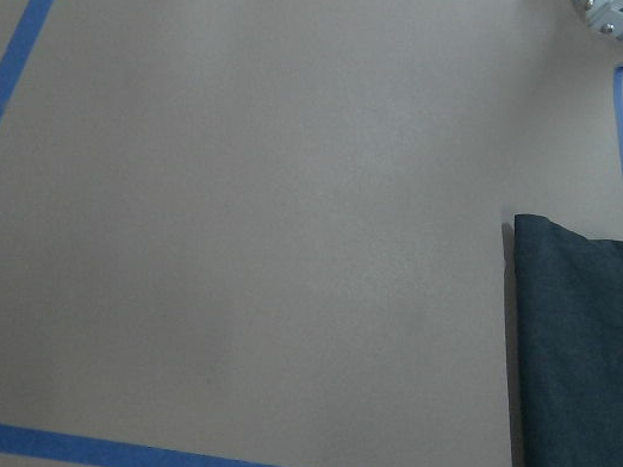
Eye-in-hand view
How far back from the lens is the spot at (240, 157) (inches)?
11.5 in
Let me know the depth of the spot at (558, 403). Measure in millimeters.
298 mm
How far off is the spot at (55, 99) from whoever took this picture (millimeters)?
267 mm
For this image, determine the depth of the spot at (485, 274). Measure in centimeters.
32.2 cm
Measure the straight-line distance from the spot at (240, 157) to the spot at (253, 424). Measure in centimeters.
13.4 cm
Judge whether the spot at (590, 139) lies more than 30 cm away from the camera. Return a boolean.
True
